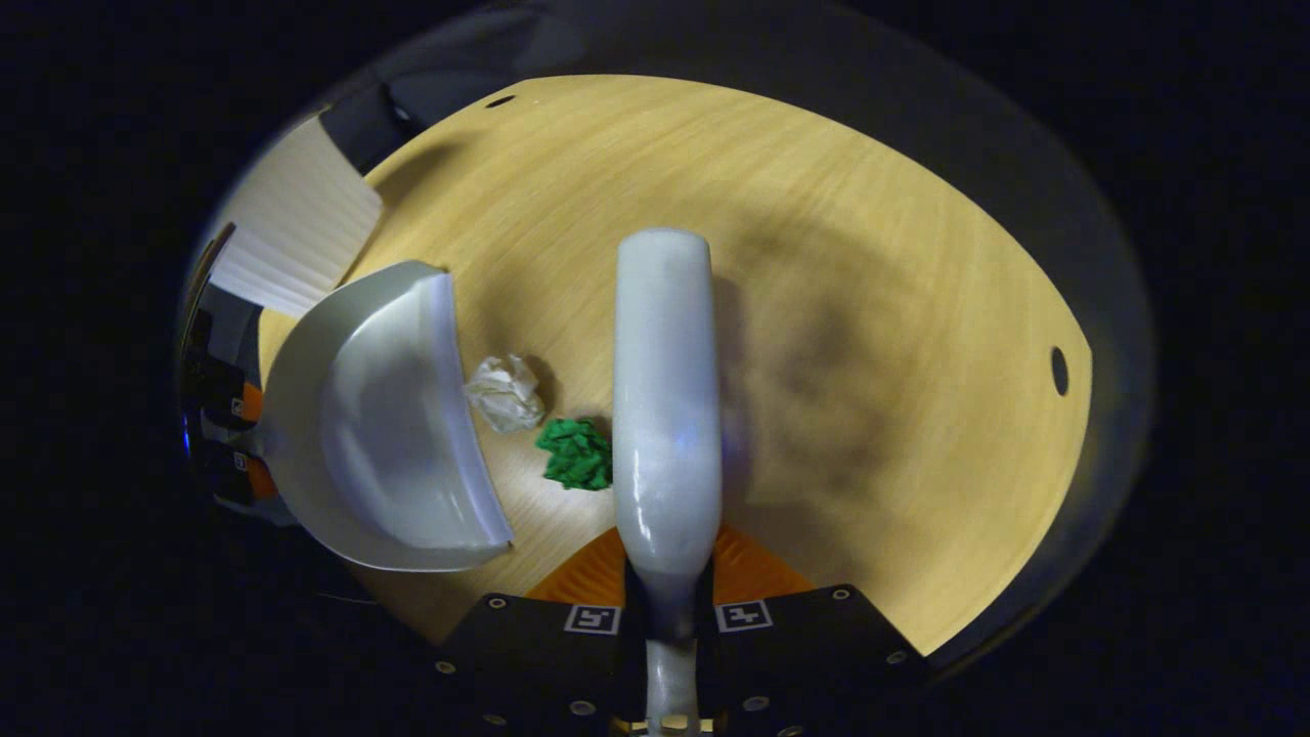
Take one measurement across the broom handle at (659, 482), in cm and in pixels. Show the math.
True span ≈ 3.5 cm
Edges: (613, 482), (721, 482)
Span in the image = 721 - 613 = 108 px
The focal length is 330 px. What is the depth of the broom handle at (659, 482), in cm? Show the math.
Distance from the camera = focal length * true span / span in the image = 330 * 3.5 / 108 = 10.7 cm
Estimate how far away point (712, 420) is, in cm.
10.2
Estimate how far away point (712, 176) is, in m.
0.177
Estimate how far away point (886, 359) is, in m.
0.148
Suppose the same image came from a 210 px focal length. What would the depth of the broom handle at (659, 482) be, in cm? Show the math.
Distance from the camera = focal length * true span / span in the image = 210 * 3.5 / 108 = 6.8 cm
